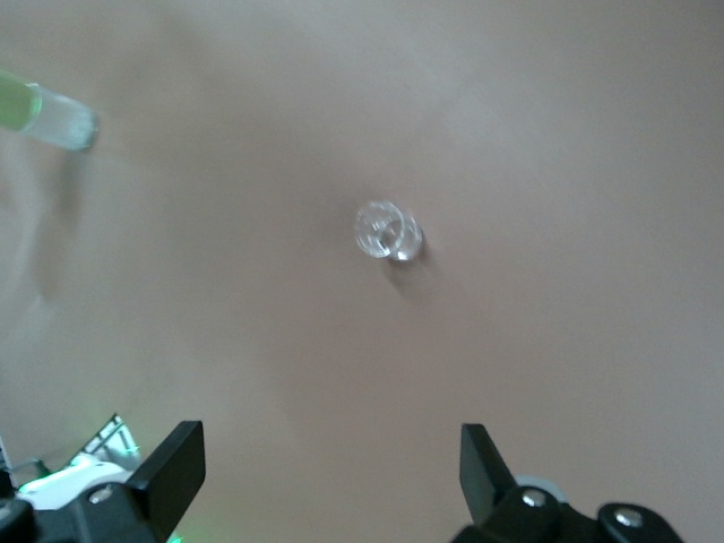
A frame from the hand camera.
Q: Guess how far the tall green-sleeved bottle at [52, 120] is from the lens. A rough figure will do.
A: Somewhere near 62 centimetres.
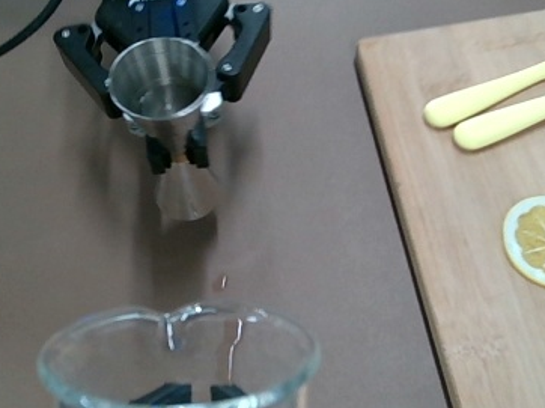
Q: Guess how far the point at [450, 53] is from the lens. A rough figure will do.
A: Somewhere near 43 centimetres.
